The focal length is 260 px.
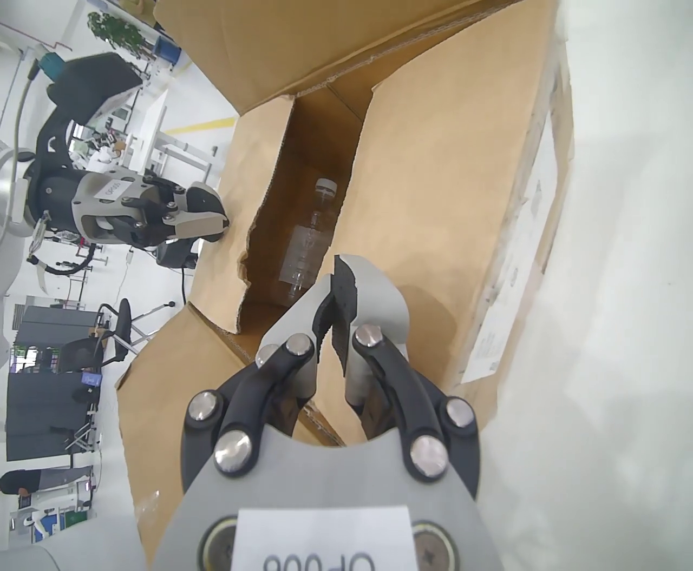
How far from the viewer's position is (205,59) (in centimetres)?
24.8

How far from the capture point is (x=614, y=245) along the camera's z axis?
178 millimetres

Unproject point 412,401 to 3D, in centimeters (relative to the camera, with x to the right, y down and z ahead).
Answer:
(1.9, 3.4, 6.7)

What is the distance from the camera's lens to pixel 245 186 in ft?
0.871

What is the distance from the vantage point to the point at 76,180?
0.680 feet

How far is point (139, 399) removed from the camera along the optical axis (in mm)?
226

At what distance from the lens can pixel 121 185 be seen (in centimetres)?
22.4

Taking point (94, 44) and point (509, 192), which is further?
point (94, 44)

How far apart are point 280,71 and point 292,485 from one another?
27.8 centimetres

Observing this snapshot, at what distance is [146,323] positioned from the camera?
279.6 cm

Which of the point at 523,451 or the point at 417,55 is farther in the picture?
the point at 523,451

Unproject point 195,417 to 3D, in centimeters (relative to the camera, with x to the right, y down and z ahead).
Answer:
(-3.6, 3.6, 6.2)

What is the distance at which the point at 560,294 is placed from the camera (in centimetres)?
19.8

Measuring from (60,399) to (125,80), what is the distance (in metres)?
4.918

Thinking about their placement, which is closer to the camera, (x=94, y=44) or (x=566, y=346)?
(x=566, y=346)

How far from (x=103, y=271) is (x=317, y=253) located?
535.4cm

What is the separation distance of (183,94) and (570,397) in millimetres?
4975
